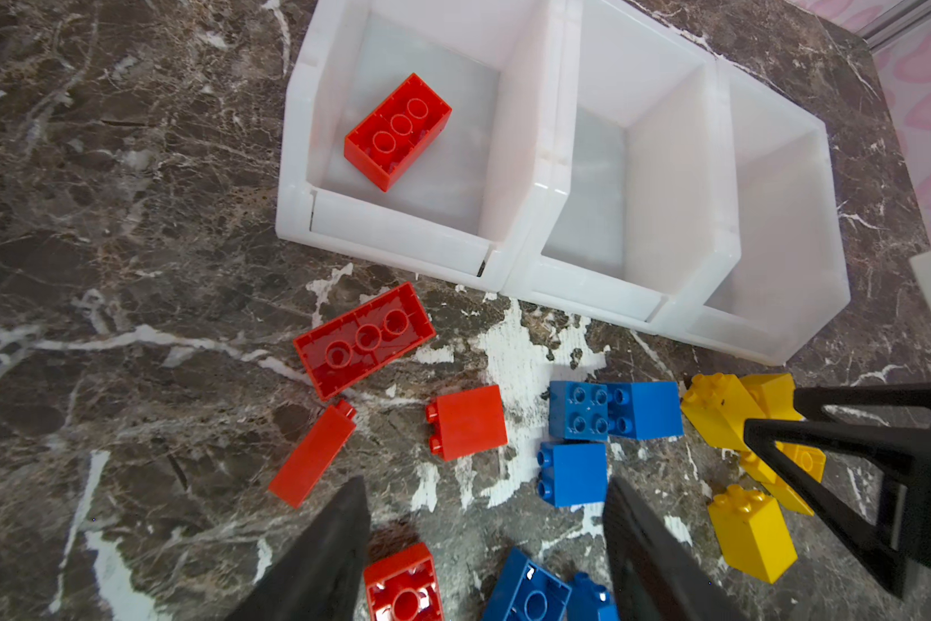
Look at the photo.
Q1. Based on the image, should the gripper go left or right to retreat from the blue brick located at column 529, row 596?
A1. left

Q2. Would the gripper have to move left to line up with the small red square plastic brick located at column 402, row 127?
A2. yes

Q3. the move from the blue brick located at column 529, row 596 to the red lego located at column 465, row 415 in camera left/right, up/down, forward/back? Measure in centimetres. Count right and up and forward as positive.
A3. [-3.4, 8.4, 1.4]

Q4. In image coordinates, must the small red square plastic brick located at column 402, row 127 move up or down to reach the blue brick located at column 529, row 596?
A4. down

